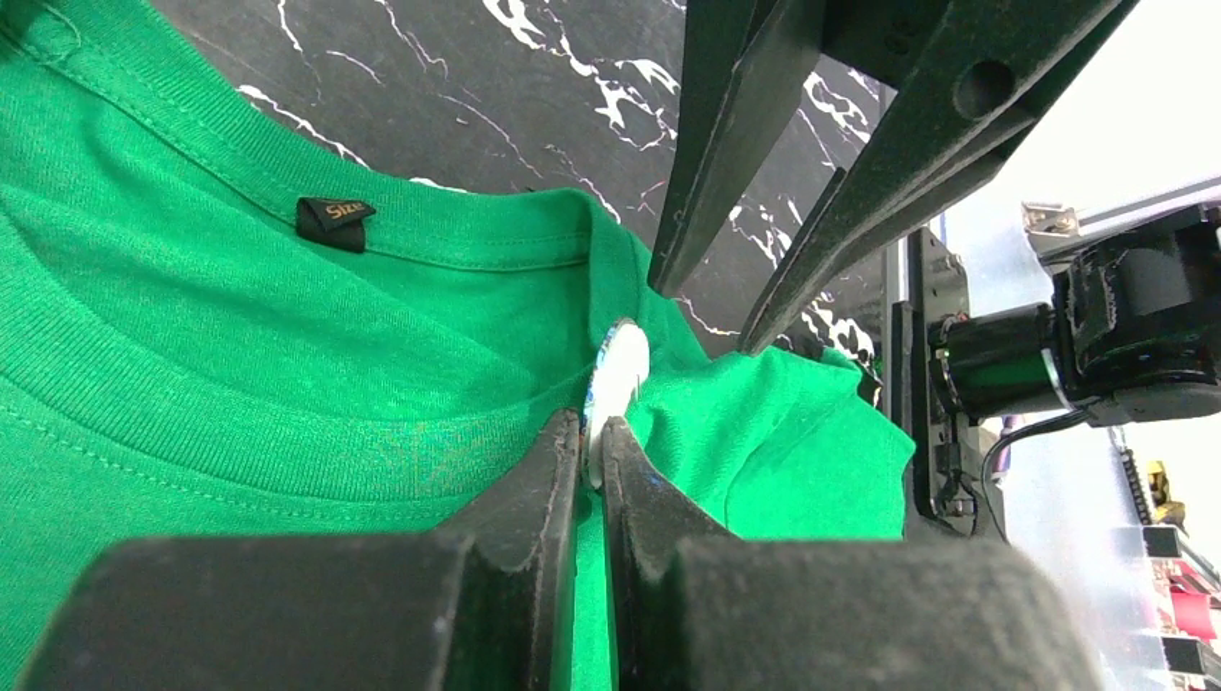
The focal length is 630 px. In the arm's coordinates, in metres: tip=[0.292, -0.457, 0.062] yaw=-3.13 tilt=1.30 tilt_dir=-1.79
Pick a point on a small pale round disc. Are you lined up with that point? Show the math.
Small pale round disc: at (616, 377)
Spot straight below the gripper: (512, 445)
Error right in the image ≈ 0.000 m
Error up in the image ≈ 0.010 m
Image right, in the arm's axes = (cos(yaw), sin(yaw)) = (cos(-3.13), sin(-3.13)) = (-1.000, -0.012)
Image up, in the arm's axes = (-sin(yaw), cos(yaw)) = (0.012, -1.000)
Move = error right × image right + error up × image up = 0.000 × (-1.000, -0.012) + 0.010 × (0.012, -1.000) = (0.000, -0.010) m
Target = tip + move = (0.292, -0.457) + (0.000, -0.010) = (0.292, -0.467) m
Distance to move = √(0.000² + (-0.010)²) = 0.010 m
Lined up (within 0.02 m)? 0.010 < 0.02, so yes
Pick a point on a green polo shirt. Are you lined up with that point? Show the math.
Green polo shirt: at (288, 347)
Spot straight below the gripper: (512, 445)
Error right in the image ≈ -0.062 m
Error up in the image ≈ 0.015 m
Image right, in the arm's axes = (cos(yaw), sin(yaw)) = (cos(-3.13), sin(-3.13)) = (-1.000, -0.012)
Image up, in the arm's axes = (-sin(yaw), cos(yaw)) = (0.012, -1.000)
Move = error right × image right + error up × image up = -0.062 × (-1.000, -0.012) + 0.015 × (0.012, -1.000) = (0.062, -0.014) m
Target = tip + move = (0.292, -0.457) + (0.062, -0.014) = (0.354, -0.471) m
Distance to move = √(0.062² + (-0.014)²) = 0.064 m
Lined up (within 0.02 m)? 0.064 ≥ 0.02, so no
